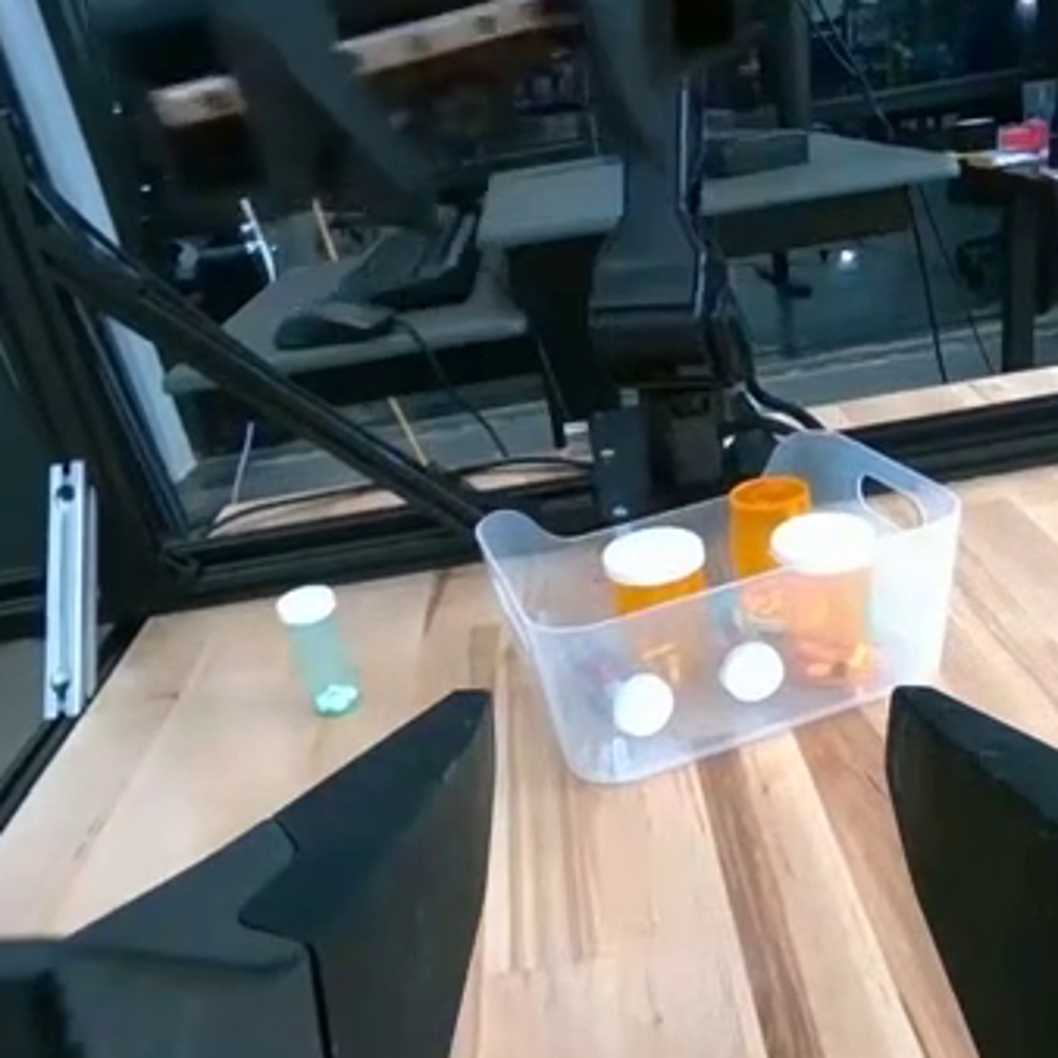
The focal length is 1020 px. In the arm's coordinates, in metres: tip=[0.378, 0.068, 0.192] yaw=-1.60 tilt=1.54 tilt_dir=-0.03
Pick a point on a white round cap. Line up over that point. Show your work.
White round cap: pixel (655, 555)
Going straight down, the gripper lands: below the picture
Gap right in the picture ≈ -0.007 m
Gap up in the picture ≈ 0.322 m
Picture right, in the arm's axes = (cos(yaw), sin(yaw)) = (cos(-1.60), sin(-1.60)) = (-0.029, -1.000)
Picture up, in the arm's axes = (-sin(yaw), cos(yaw)) = (1.000, -0.029)
Move = gap right × picture right + gap up × picture up = -0.007 × (-0.029, -1.000) + 0.322 × (1.000, -0.029) = (0.322, -0.002) m
Goal = tip + move = (0.378, 0.068) + (0.322, -0.002) = (0.700, 0.066) m
Length of the move = √(0.322² + (-0.002)²) = 0.322 m
Already lined up (within 0.02 m)? 0.322 ≥ 0.02, so no
